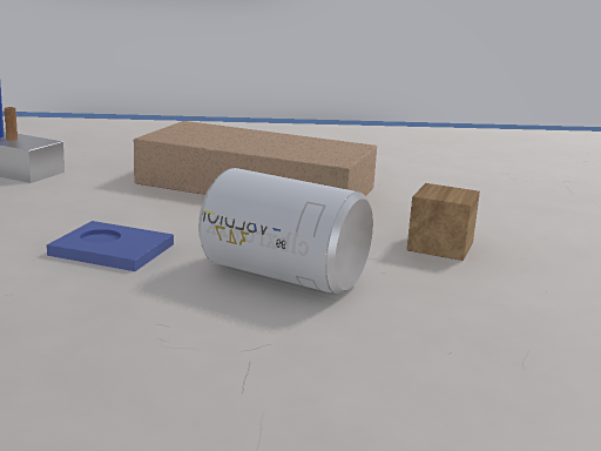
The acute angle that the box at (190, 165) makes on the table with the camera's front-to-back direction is 72 degrees.
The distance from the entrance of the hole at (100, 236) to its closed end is 0.4 centimeters.
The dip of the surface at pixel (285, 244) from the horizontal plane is 85 degrees.
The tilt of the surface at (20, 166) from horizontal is 90 degrees.
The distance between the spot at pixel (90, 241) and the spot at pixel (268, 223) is 16.4 centimeters.
